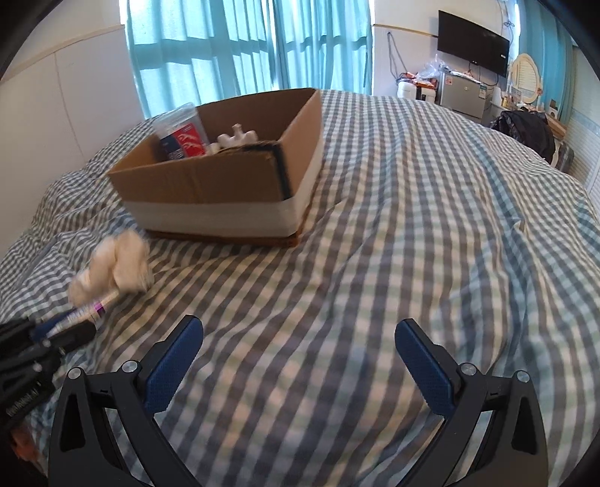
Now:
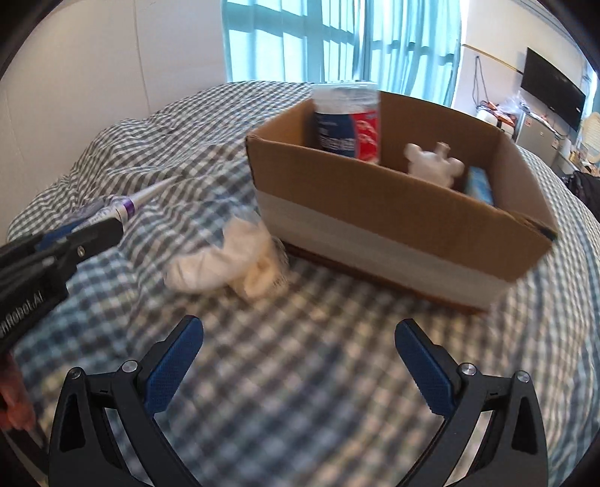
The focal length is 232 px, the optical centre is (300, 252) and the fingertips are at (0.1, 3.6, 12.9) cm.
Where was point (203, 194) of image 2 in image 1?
[110, 215]
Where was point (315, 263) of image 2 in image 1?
[174, 239]
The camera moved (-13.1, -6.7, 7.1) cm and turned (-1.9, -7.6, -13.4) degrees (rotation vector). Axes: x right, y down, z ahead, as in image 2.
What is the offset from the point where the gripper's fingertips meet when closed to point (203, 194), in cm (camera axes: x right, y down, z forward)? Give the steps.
In image 1: (110, 215)
Lens distortion: too large to triangulate
Depth by eye ≈ 23.2 cm
Right of the camera ≈ -10.6 cm
Down from the camera ≈ -6.2 cm
Offset = (right, down, depth) - fingertips = (-10.6, -6.2, 23.2) - (0.1, 3.6, 12.9) = (-10.7, -9.8, 10.3) cm
Between the fingers? no
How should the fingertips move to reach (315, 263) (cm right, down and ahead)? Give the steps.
In image 1: (174, 239)
Lens distortion: too large to triangulate
Depth by eye ≈ 19.8 cm
Right of the camera = (x - centre x) × depth / focal length = (315 - 300) × 19.8 / 232 = 1.3 cm
Down from the camera = (y - centre y) × depth / focal length = (263 - 252) × 19.8 / 232 = 0.9 cm
Offset = (right, down, depth) - fingertips = (1.3, 0.9, 19.8) - (0.1, 3.6, 12.9) = (1.2, -2.7, 6.9) cm
Between the fingers? no
